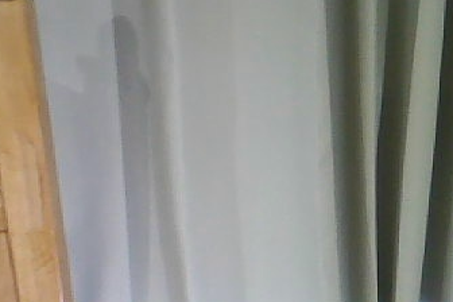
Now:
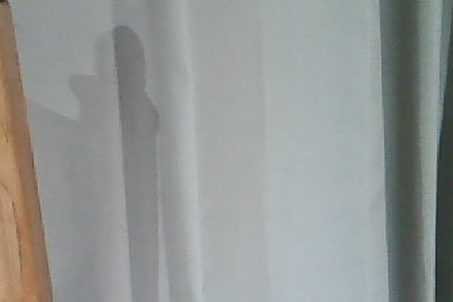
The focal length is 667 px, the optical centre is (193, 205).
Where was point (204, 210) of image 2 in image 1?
[186, 164]
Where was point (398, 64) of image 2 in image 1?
[343, 48]
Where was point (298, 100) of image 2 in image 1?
[262, 76]
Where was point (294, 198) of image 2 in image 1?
[259, 156]
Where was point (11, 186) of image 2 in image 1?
[35, 141]
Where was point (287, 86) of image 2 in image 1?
[253, 65]
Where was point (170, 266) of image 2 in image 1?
[159, 211]
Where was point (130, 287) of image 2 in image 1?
[126, 231]
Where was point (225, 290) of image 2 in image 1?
[204, 230]
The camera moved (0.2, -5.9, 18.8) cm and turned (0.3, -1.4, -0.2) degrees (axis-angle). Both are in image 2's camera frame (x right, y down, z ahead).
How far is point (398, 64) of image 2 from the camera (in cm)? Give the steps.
Match in image 1: (343, 48)
Lens distortion: small
Corrected for the turn = (343, 48) rotated by (-0.3, 1.4, 0.2) degrees = (361, 51)
Parallax in x = 361 − 398 = -37 px
Pixels from centre = 361 − 193 = 168 px
Depth = (focal length × move right − pixels from centre × move ahead) / parallax = (667 × 0.2 − 168 × 18.8) / (-37) = (133.4 − 3158.4) / (-37) = -3025 / (-37) = 81.8 cm
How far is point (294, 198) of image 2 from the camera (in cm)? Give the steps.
Match in image 1: (259, 156)
Lens distortion: small
Corrected for the turn = (259, 156) rotated by (-0.3, 1.4, 0.2) degrees = (276, 160)
Parallax in y = 160 − 198 = -38 px
Pixels from centre = 160 − 205 = -45 px
Depth = (focal length × move down − pixels from centre × move ahead) / parallax = (667 × (-5.9) − (-45) × 18.8) / (-38) = (-3935.3 − (-846)) / (-38) = -3089.3 / (-38) = 81.3 cm
